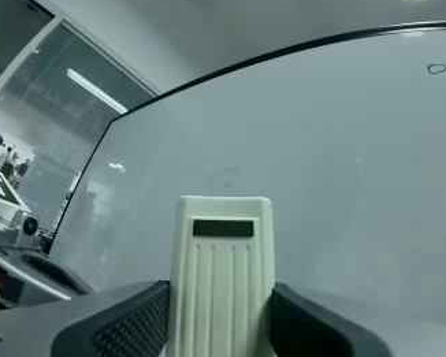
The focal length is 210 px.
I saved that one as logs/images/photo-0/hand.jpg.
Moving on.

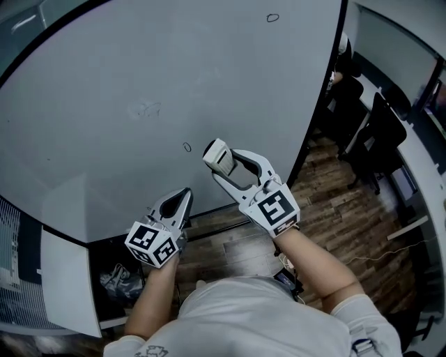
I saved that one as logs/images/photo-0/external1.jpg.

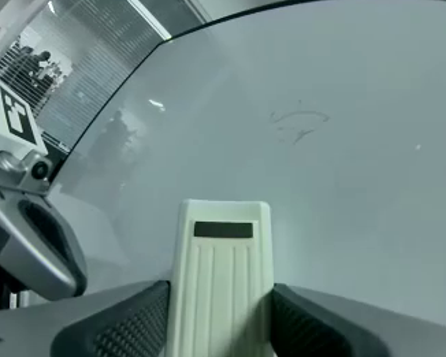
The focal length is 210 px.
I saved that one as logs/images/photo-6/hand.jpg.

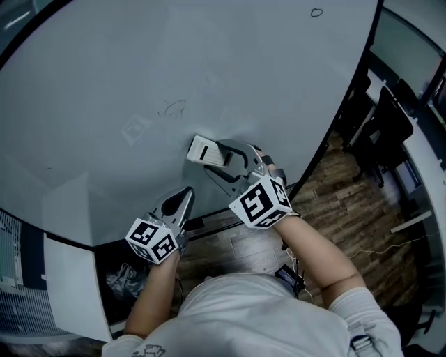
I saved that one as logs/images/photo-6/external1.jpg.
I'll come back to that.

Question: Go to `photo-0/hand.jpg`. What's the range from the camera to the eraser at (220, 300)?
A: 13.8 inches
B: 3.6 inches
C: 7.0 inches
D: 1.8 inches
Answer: B

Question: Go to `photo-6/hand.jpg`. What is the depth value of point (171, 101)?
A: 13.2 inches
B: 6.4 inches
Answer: A

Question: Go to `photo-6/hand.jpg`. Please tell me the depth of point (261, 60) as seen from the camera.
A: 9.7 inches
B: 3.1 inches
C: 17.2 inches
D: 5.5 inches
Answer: A

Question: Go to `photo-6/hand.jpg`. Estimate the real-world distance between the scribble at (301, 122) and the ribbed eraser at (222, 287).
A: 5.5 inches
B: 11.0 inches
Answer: A

